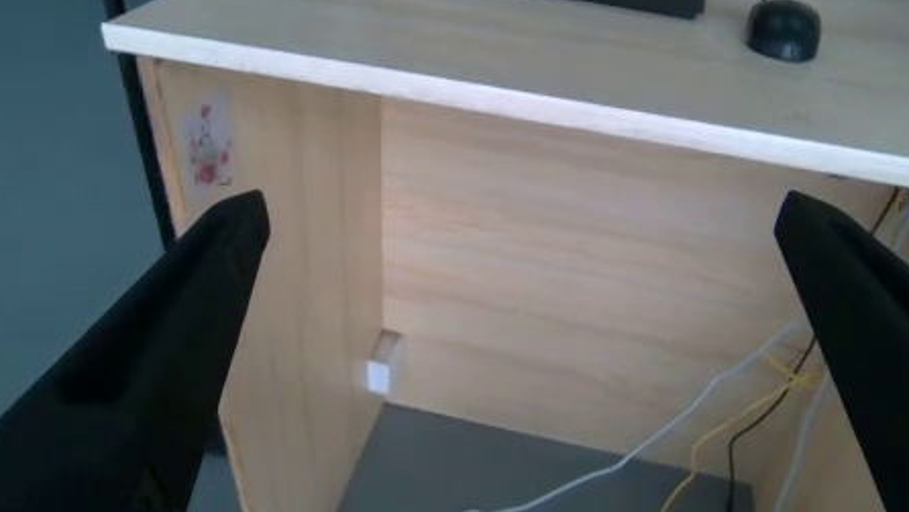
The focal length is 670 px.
Placing a thin print of this photo face up on a lightbox and looking down, which side would the mouse appear on: left or right? -> Right.
Suppose the image is mirrored so that its top and bottom trade places. Is the mouse then on the left or right side? -> Right.
